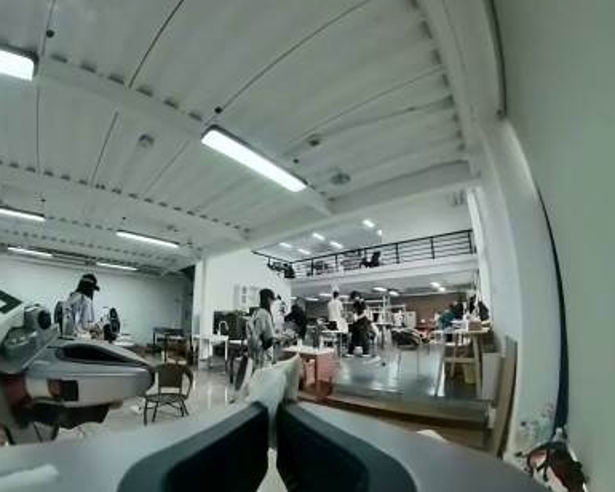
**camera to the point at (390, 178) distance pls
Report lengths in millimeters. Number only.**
3054

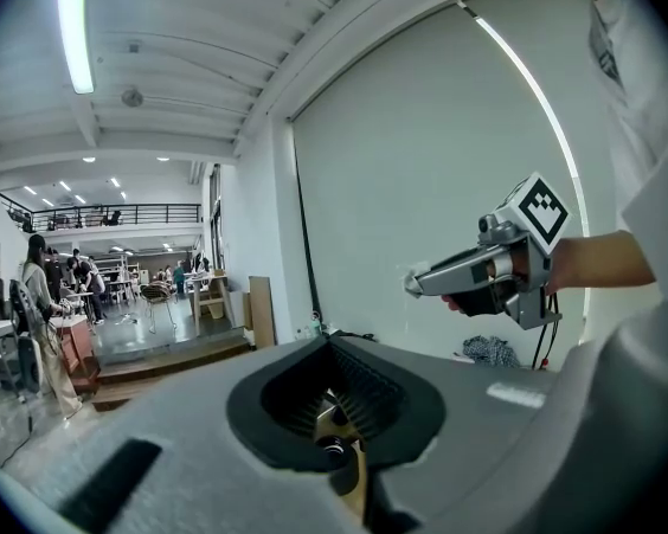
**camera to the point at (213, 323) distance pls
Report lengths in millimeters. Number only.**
2355

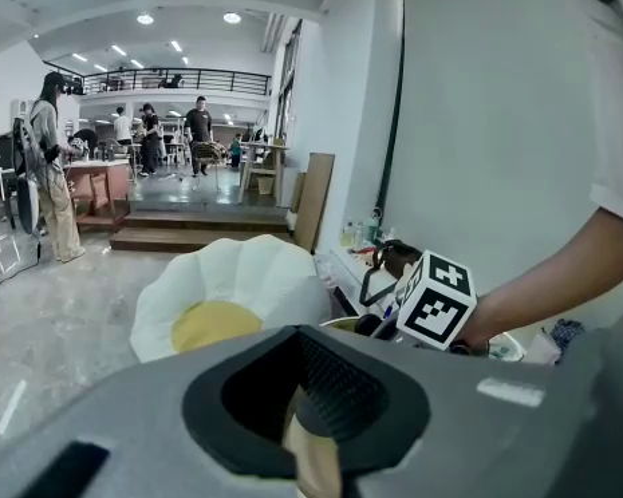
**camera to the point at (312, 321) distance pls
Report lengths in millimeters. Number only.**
778

